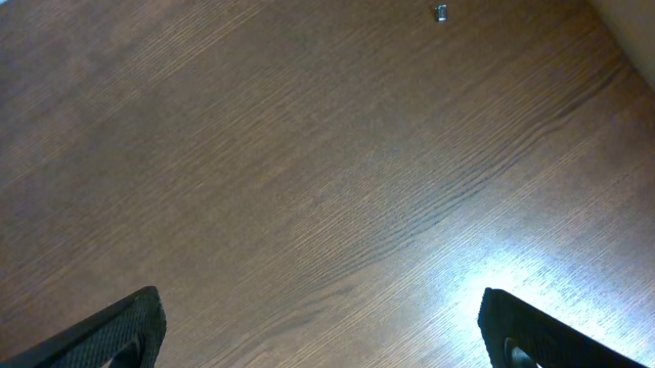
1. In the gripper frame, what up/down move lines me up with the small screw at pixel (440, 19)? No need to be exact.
up 3 inches
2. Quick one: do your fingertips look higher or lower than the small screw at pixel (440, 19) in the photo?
lower
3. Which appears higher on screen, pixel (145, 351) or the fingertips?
the fingertips
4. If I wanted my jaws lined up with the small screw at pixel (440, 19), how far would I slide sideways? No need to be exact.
right 4 inches
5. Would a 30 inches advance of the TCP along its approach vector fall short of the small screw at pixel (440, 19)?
no
